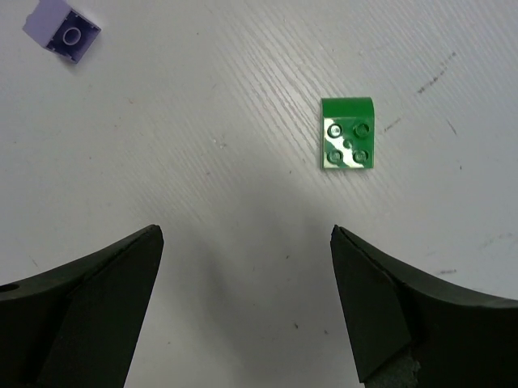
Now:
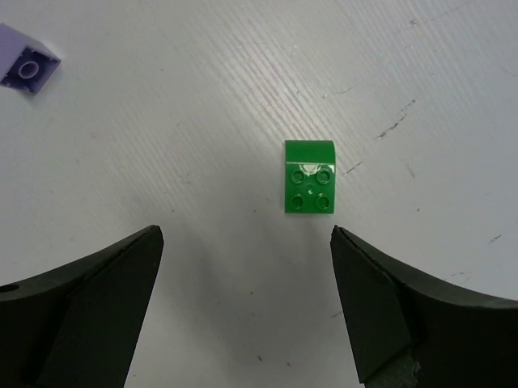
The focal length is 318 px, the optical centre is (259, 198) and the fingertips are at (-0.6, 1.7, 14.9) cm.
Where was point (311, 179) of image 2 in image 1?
[349, 133]
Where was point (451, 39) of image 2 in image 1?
out of view
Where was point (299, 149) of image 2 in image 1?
[335, 106]
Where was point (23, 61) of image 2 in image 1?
[67, 25]
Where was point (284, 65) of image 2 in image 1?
[319, 24]
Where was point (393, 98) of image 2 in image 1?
[432, 51]
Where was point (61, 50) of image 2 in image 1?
[102, 18]
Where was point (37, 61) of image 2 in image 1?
[80, 27]
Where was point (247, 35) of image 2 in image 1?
out of view
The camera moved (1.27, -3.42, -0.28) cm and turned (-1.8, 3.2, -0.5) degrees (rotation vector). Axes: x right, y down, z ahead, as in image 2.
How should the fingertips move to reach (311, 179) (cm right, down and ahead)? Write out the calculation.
Same point in image 1: (349, 133)
Lens distortion: small
Corrected for the turn = (349, 133) rotated by (1.8, -3.2, 0.5) degrees = (331, 124)
Parallax in y = 124 - 179 = -55 px
Pixels from centre = 124 - 198 = -74 px
Depth = (focal length * move down - pixels from centre * move ahead) / parallax = (318 * (-3.42) - (-74) * (-0.28)) / (-55) = (-1087.56 - 20.72) / (-55) = -1108.28 / (-55) = 20.2 cm
Right of the camera = (x - centre x) * depth / focal length = (311 - 259) * 20.2 / 318 = 3.3 cm
Down from the camera = (y - centre y) * depth / focal length = (179 - 198) * 20.2 / 318 = -1.2 cm
From the fingertips = (right, down, depth) - fingertips = (3.3, -1.2, 20.2) - (-0.6, 1.7, 14.9) = (3.9, -2.9, 5.3) cm
Between the fingers? no
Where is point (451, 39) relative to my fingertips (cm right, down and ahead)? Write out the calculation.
Same point in image 1: out of view, so can't triangulate
Depth ~ 20.3 cm
Right of the camera ~ 12.4 cm
Down from the camera ~ -10.4 cm
From the fingertips = (right, down, depth) - fingertips = (12.4, -10.4, 20.3) - (-0.6, 1.7, 14.9) = (13.0, -12.1, 5.4) cm
Between the fingers? no
